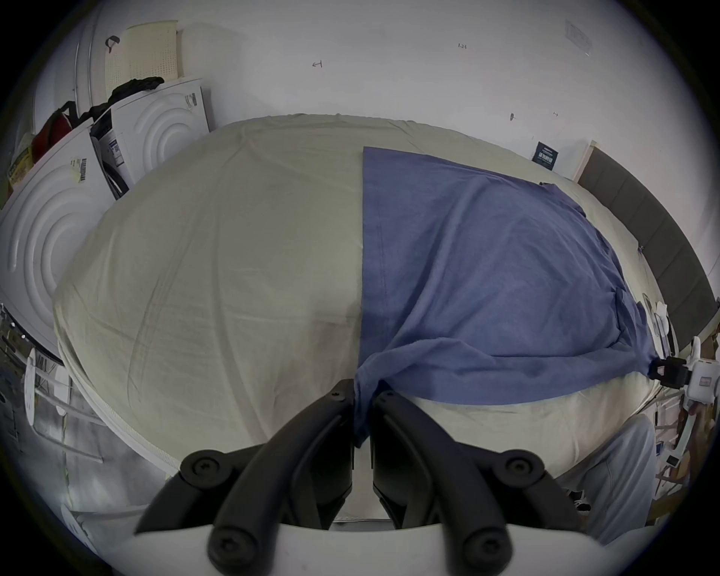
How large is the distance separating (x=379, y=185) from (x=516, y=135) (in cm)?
115.1

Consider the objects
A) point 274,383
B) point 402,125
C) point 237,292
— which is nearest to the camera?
point 274,383

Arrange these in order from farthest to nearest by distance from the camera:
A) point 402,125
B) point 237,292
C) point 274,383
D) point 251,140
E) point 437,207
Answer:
point 402,125 > point 251,140 > point 437,207 > point 237,292 > point 274,383

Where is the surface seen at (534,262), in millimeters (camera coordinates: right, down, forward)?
(232, -35, 222)

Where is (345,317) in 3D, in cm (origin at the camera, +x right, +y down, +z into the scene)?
(-1.2, 2.4, 17.7)

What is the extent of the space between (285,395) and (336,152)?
0.444 metres

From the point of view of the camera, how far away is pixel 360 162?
35.9 centimetres

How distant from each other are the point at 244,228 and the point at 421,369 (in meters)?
0.248

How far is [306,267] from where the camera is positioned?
204 millimetres

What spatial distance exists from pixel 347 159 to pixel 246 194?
0.668 feet

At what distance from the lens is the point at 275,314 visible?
0.569 ft

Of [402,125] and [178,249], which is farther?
[402,125]

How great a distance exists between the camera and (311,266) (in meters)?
0.206

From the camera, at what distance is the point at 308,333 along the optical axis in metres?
0.166

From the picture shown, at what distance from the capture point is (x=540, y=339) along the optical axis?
168 mm

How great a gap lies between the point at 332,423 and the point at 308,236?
0.653ft

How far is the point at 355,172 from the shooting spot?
13.02 inches

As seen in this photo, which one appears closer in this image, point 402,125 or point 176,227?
point 176,227

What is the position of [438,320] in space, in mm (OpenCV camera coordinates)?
(67, 27, 173)

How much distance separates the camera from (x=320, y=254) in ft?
0.708

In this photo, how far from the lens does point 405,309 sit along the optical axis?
18.1cm

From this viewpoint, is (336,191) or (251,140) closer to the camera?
(336,191)

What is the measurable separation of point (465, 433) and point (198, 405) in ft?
0.702
